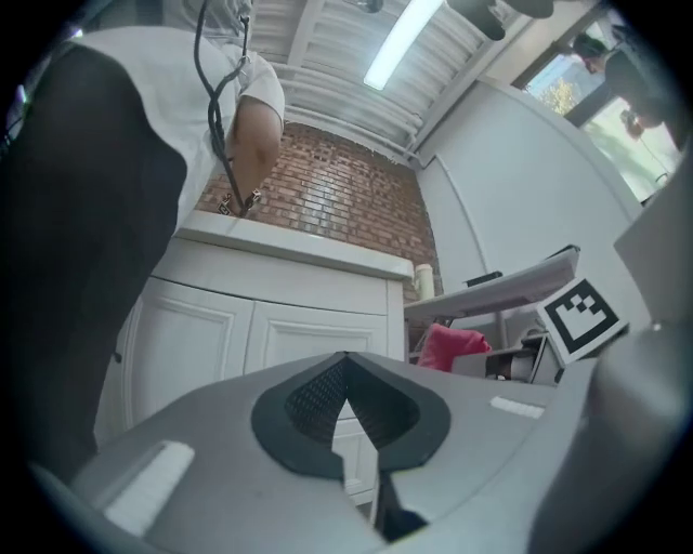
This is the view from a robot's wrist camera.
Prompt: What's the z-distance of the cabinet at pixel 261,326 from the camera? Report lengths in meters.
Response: 0.274m.

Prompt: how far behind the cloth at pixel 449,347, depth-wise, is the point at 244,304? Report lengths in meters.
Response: 0.100m.

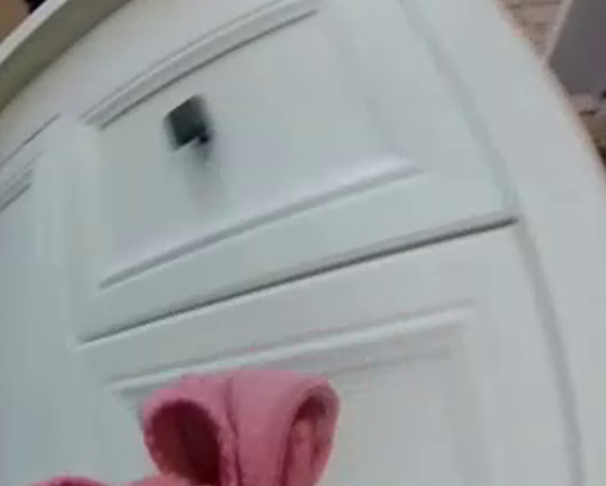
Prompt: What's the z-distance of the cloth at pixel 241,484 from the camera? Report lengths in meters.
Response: 0.069m.

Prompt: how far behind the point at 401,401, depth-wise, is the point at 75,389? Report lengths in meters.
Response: 0.058m.

